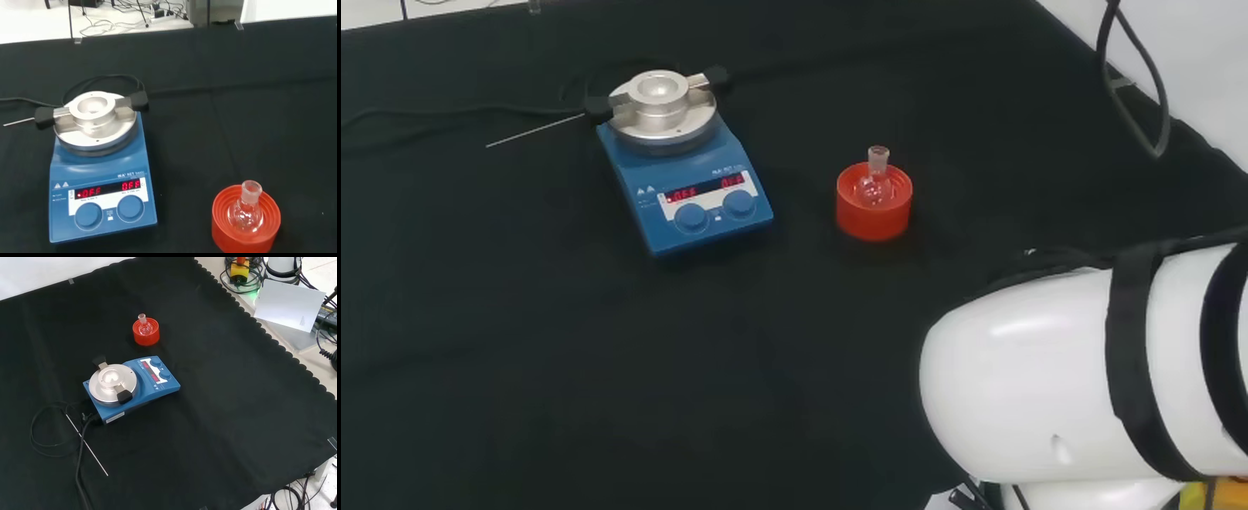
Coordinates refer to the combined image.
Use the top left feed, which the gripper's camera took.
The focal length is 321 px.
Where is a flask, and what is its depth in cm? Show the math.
Position in the image: (246, 211)
Edges: (229, 207), (261, 207)
Size in the image = 261 - 229 = 32 px
Actual size ≈ 4.5 cm
Depth = focal length * actual size / size in the image = 321 * 4.5 / 32 = 45.1 cm
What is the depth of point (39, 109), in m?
0.555
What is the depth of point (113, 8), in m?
3.131
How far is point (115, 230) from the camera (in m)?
0.472
